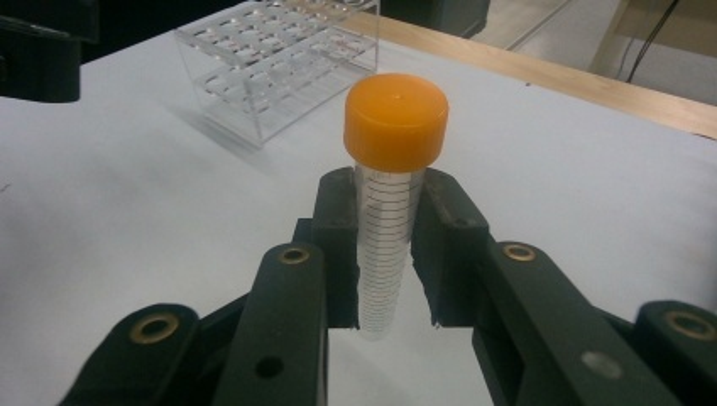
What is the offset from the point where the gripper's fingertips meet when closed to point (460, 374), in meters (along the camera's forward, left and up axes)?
(0.062, -0.040, -0.075)

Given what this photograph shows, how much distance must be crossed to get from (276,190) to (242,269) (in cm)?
6.6

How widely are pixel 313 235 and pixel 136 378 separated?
1.52 inches

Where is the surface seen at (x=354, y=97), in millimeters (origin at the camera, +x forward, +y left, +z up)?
(65, 1, 19)

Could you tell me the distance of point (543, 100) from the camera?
13.01 inches

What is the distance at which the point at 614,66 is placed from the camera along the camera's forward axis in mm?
1302

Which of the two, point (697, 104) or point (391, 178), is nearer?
point (391, 178)

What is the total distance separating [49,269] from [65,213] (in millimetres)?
47

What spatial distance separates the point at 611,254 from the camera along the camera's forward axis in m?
0.218

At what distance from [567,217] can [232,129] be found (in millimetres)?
257

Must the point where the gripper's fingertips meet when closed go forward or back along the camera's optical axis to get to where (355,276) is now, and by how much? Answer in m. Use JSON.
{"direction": "back", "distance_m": 0.033}

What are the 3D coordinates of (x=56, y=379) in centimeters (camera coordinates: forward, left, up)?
(17.6, 14.5, -8.5)

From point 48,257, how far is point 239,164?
0.131 meters

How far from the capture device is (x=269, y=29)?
282 mm

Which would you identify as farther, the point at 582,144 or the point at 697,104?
the point at 697,104

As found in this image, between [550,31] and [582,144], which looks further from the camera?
[550,31]

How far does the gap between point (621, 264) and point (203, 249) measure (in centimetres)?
25.0

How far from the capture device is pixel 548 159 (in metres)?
0.277

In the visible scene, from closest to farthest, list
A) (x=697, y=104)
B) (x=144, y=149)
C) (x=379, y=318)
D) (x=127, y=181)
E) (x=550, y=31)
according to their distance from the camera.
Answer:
(x=379, y=318), (x=127, y=181), (x=144, y=149), (x=697, y=104), (x=550, y=31)

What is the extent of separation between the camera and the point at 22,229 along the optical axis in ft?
0.791

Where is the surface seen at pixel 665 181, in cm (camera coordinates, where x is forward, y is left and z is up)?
(25.8, -21.8, 1.5)

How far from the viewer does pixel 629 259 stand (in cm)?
21.5

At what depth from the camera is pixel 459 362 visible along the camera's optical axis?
7.02 inches

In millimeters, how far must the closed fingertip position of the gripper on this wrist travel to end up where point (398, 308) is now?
100

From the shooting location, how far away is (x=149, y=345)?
5.3 centimetres

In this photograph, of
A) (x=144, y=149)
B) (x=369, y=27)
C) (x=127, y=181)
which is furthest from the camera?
(x=369, y=27)

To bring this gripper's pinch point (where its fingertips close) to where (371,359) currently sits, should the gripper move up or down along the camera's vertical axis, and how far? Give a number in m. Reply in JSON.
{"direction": "down", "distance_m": 0.070}
